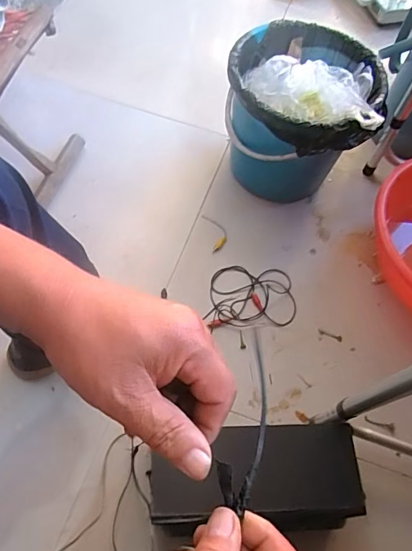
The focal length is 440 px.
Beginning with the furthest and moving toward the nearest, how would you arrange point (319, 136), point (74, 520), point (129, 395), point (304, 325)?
point (304, 325) > point (319, 136) > point (74, 520) > point (129, 395)

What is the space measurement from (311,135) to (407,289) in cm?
32.4

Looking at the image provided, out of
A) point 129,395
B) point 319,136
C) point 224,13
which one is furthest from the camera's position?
point 224,13

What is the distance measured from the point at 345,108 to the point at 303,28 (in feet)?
0.675

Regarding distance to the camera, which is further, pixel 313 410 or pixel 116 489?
pixel 313 410

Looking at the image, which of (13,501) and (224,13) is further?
(224,13)

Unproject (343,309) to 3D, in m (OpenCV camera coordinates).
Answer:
(0.260, 0.064, 0.830)

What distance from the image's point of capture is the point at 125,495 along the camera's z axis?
25.51 inches

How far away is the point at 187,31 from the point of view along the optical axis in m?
1.439

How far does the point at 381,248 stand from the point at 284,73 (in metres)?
0.354

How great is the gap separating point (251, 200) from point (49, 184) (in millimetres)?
427

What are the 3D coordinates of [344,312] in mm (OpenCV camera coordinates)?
(260, 69, 827)

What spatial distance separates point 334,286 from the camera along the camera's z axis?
848 mm

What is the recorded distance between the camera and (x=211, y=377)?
0.243 m

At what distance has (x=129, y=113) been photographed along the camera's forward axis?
40.23 inches

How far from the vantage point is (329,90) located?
747 mm

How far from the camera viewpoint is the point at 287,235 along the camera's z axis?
892mm

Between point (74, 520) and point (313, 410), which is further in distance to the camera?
point (313, 410)

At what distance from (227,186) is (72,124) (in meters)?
0.417

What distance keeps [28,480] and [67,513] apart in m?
0.080

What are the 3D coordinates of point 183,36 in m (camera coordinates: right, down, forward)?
(-0.075, -0.777, 1.427)

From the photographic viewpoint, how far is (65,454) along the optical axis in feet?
2.255

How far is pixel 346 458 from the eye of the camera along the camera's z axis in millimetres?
593
